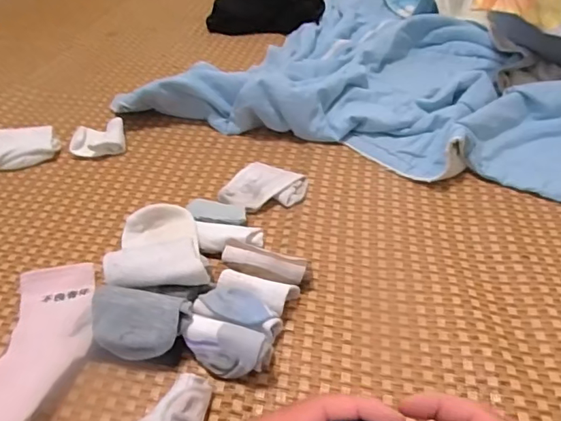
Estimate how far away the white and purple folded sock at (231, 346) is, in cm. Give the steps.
Opposite edges: (182, 326), (268, 351)
Real size: about 8.1 cm
Size in the image = sqrt((268 - 182)^2 + (351 - 326)^2) = 90 px
Focal length: about 480 px
Depth = focal length * real size / size in the image = 480 * 8.1 / 90 = 43.2 cm
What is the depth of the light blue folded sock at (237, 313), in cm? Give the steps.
Opposite edges: (198, 296), (282, 328)
Real size: about 8.7 cm
Size in the image = sqrt((282 - 198)^2 + (328 - 296)^2) = 90 px
Depth = focal length * real size / size in the image = 480 * 8.7 / 90 = 46.4 cm
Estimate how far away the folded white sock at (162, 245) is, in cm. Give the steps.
Opposite edges: (103, 273), (208, 273)
Real size: about 11.6 cm
Size in the image = 208 - 103 = 105 px
Depth = focal length * real size / size in the image = 480 * 11.6 / 105 = 53.0 cm
